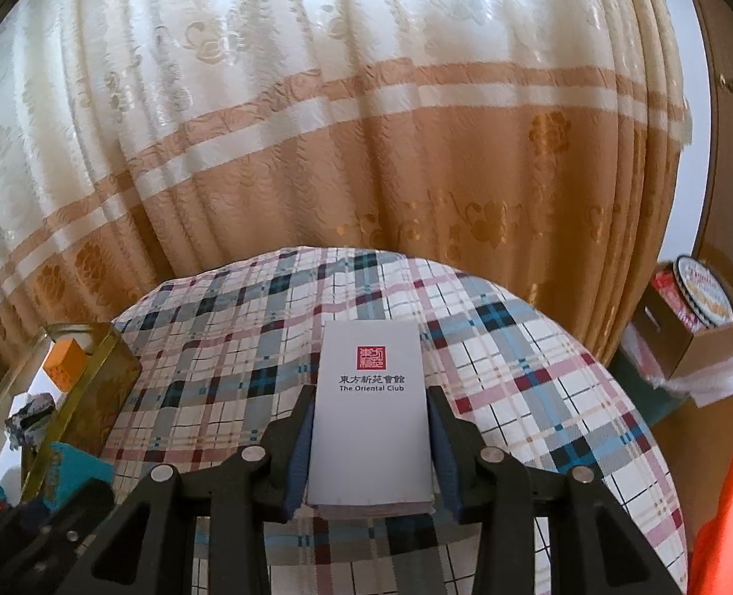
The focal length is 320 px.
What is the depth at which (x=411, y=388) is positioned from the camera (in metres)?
0.109

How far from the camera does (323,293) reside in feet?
0.842

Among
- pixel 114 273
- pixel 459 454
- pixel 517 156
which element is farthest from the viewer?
pixel 114 273

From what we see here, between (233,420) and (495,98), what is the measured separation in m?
0.461

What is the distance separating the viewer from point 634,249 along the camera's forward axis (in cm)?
41.6

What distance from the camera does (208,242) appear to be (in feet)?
1.243

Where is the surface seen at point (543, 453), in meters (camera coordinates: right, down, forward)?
(0.083, 0.071, 0.116)

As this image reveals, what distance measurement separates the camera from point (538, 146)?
1.379 feet

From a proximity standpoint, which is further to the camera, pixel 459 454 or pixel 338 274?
pixel 338 274

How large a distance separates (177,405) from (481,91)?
48.5 cm

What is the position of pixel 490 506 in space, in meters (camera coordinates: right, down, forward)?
(0.029, 0.049, 0.058)

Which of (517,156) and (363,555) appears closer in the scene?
(363,555)

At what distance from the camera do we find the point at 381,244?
1.438ft

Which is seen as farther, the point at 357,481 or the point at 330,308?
the point at 330,308

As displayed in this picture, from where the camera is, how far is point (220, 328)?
0.836 feet

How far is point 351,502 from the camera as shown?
0.266ft

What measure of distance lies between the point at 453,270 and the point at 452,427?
17.4 centimetres

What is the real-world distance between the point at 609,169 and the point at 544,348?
15.05 inches

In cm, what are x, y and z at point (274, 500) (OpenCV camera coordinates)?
(-2.2, 4.9, 6.2)

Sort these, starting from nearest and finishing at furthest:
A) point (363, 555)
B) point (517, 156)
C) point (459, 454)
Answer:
point (459, 454), point (363, 555), point (517, 156)

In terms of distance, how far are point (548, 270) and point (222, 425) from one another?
23.35 inches

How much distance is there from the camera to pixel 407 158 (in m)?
0.342

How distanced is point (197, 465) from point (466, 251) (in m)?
0.477
